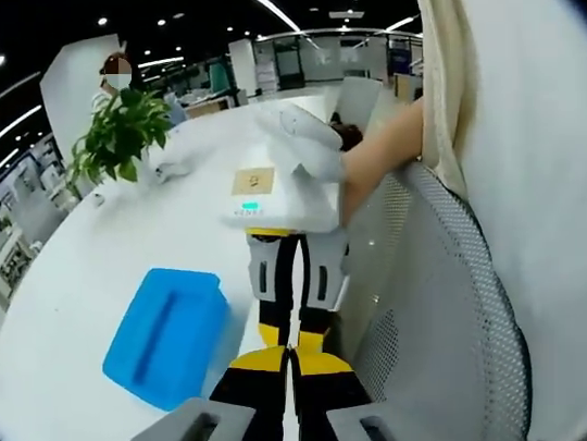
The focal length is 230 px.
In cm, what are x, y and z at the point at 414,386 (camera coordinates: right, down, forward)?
(10.7, 14.1, 14.0)

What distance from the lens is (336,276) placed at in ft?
0.538

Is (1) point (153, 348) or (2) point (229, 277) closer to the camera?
(1) point (153, 348)

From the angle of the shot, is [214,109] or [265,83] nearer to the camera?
[214,109]

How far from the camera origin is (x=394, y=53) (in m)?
3.544

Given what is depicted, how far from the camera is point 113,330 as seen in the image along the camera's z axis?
0.817 ft

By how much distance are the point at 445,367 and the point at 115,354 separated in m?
0.338

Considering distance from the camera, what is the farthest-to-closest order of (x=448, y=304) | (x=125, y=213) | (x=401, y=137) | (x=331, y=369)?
1. (x=125, y=213)
2. (x=401, y=137)
3. (x=448, y=304)
4. (x=331, y=369)

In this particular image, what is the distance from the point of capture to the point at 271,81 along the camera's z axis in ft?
15.604

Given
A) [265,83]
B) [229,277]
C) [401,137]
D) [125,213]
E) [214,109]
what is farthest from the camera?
[265,83]

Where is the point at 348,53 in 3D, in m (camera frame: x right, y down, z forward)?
(1.242, -3.818, 4.111)

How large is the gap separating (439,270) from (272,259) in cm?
14.0

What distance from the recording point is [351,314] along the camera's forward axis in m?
0.260

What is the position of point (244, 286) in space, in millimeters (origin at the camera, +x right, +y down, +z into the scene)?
(-67, 89, 296)

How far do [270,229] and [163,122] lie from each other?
0.662 metres

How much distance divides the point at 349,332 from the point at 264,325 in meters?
0.120

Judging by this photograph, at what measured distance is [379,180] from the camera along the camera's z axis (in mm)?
201

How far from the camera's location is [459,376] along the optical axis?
3.96 inches

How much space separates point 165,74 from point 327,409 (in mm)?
5790

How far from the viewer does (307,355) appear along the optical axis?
91 mm

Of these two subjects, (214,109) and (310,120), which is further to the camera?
(214,109)

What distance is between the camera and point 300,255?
324mm

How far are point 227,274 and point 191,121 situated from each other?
1.550 m
